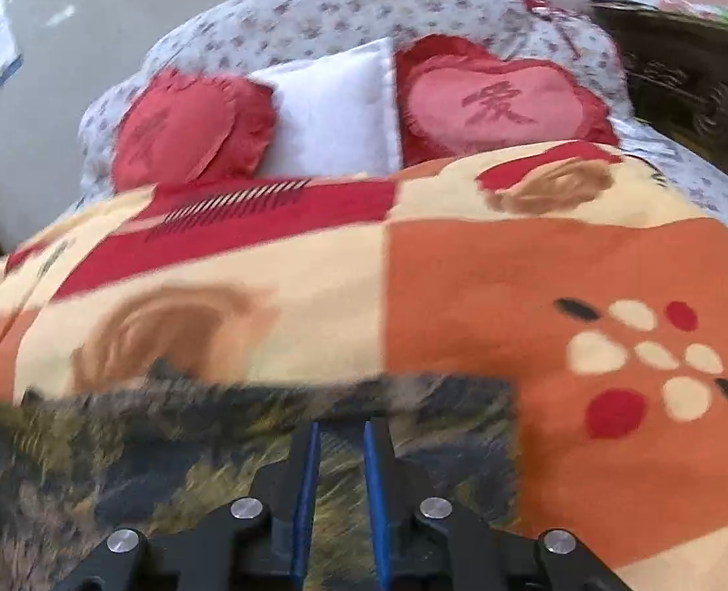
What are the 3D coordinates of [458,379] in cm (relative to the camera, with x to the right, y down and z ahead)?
(4.4, 3.8, 17.9)

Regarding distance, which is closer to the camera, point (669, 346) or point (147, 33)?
point (669, 346)

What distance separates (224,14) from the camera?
706 mm

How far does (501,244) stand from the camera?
0.833 feet

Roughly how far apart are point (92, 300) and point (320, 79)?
0.581 m

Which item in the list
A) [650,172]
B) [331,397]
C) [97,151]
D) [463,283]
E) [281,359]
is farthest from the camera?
[97,151]

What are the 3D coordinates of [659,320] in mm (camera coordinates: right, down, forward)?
(211, 13, 231)

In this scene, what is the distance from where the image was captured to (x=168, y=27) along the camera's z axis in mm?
910

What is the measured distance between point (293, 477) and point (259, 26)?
0.903 metres

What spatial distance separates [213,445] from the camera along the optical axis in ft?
0.564

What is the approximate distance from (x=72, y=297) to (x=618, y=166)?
0.528m

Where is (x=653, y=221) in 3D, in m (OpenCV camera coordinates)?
(0.254, -0.070, 0.284)

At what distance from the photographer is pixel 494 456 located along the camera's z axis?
161 mm

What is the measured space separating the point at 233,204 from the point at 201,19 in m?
0.710

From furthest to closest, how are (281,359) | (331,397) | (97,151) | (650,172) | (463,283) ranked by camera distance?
1. (97,151)
2. (650,172)
3. (463,283)
4. (281,359)
5. (331,397)

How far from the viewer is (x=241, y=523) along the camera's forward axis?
0.066 metres

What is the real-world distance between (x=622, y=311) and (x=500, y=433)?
0.142m

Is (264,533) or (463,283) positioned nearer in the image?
(264,533)

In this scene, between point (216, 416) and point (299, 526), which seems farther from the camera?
point (216, 416)

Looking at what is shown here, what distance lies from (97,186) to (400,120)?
76.3cm

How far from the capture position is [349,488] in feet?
0.502

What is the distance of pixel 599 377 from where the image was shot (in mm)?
185

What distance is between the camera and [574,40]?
0.688 meters
